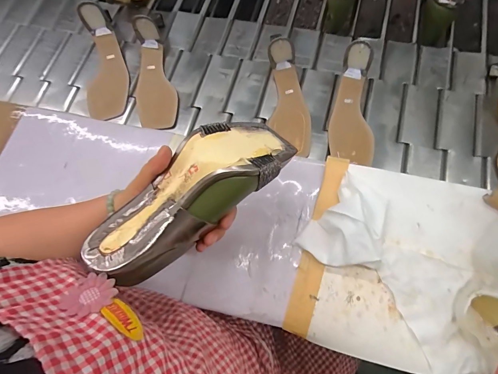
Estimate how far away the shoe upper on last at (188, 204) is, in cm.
32.2
